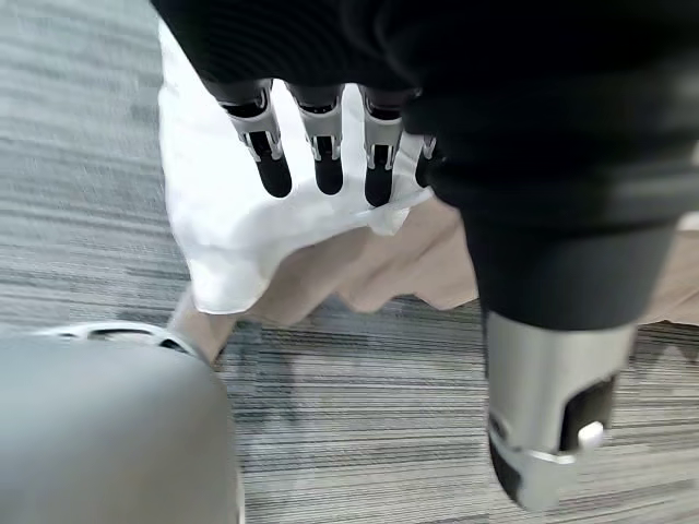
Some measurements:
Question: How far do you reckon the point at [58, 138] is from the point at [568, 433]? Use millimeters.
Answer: approximately 753 millimeters

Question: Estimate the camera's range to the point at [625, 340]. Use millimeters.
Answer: approximately 57 millimeters

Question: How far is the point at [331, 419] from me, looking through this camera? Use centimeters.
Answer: approximately 62 centimeters

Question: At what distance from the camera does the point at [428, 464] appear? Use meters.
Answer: approximately 0.68 meters

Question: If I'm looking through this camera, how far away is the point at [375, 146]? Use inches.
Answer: approximately 6 inches

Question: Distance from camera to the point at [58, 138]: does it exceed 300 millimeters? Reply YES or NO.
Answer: YES

